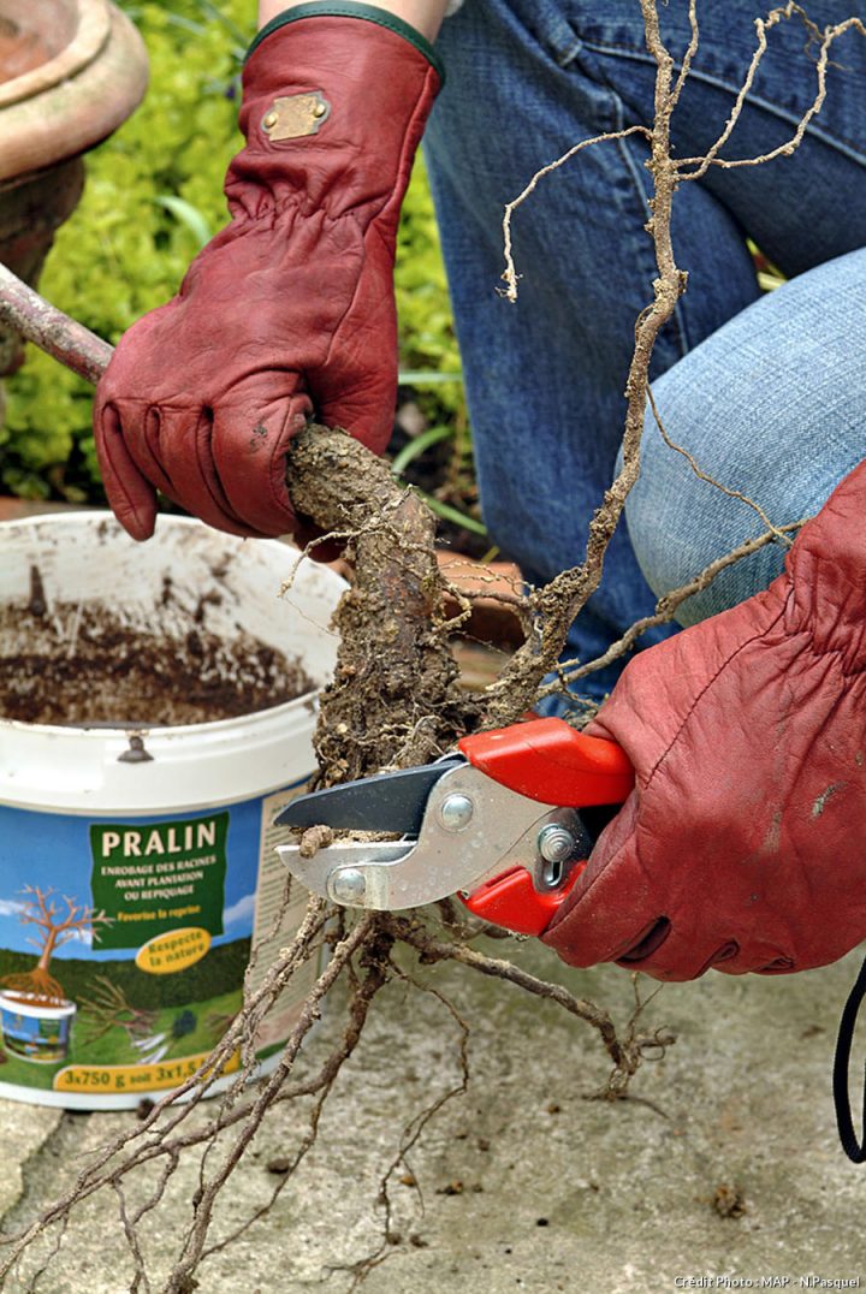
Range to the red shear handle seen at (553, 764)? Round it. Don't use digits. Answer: seventy-three centimetres
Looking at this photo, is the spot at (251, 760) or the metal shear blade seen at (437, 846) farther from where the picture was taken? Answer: the spot at (251, 760)
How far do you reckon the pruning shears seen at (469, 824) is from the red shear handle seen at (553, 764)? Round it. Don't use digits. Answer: four centimetres
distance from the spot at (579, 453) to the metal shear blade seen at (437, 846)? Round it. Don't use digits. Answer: thirty-nine centimetres
